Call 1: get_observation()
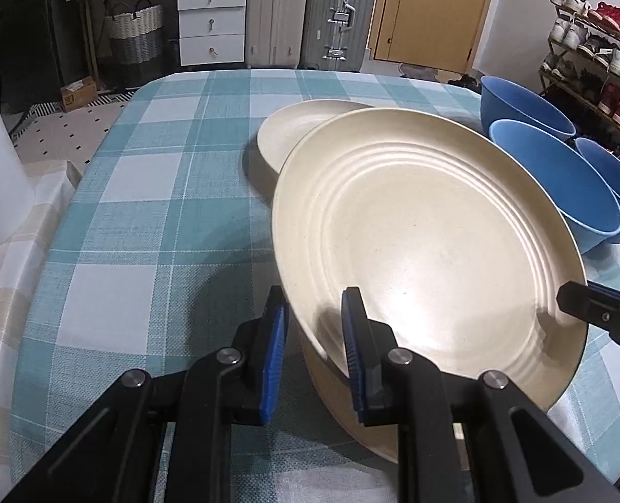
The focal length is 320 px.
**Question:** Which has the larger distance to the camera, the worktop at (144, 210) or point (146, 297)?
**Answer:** The worktop at (144, 210)

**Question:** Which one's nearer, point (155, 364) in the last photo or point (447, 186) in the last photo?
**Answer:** Point (155, 364) in the last photo

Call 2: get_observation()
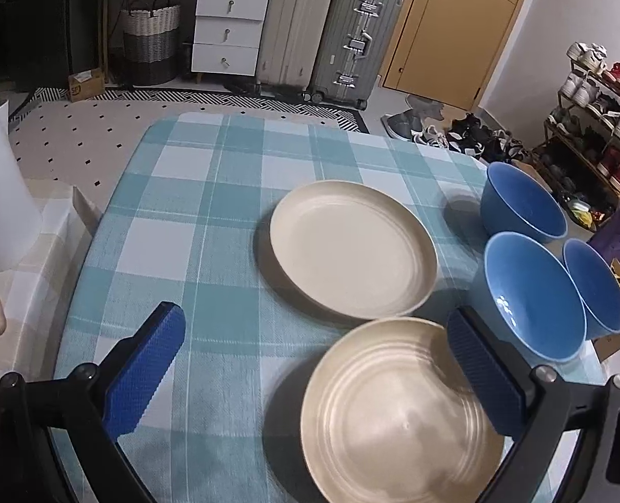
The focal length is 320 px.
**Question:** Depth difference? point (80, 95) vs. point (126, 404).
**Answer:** ~105.0cm

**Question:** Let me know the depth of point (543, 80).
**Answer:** ~145.0cm

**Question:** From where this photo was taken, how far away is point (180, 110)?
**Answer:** ~123.9cm

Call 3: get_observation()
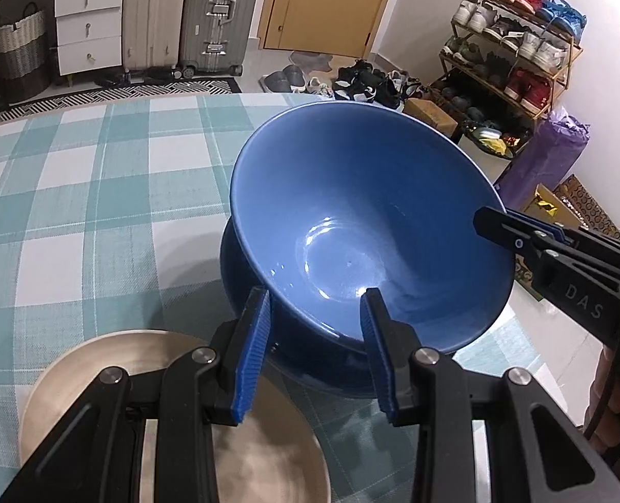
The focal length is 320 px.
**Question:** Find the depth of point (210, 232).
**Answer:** ~29.1cm

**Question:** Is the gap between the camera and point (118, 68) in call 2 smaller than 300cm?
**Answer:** Yes

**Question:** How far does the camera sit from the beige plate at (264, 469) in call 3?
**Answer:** ~17.5cm

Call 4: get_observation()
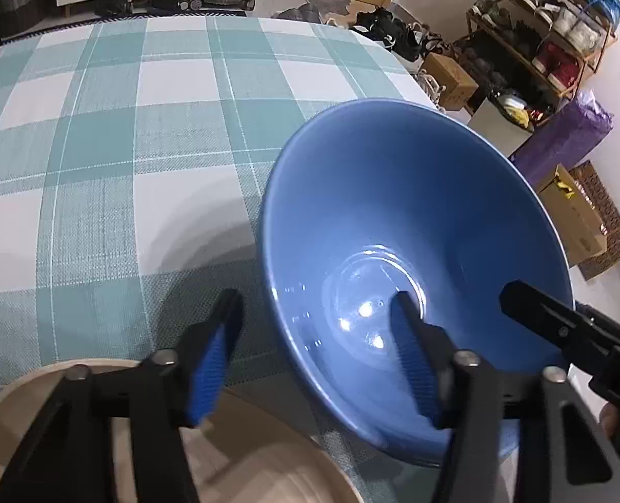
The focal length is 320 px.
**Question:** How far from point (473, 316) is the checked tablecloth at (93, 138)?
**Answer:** ~28.9cm

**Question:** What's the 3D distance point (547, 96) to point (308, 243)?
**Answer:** ~153.8cm

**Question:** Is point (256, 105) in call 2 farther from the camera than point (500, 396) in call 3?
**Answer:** Yes

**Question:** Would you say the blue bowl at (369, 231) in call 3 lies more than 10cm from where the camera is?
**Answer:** Yes

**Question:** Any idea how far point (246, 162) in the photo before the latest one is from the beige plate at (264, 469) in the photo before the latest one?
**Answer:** ~19.8cm

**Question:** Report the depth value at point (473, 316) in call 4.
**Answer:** ~17.5cm

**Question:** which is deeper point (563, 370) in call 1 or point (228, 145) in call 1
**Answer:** Point (228, 145) in call 1

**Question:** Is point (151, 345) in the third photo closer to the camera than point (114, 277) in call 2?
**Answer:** Yes

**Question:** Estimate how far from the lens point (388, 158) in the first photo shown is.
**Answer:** ~18.9cm

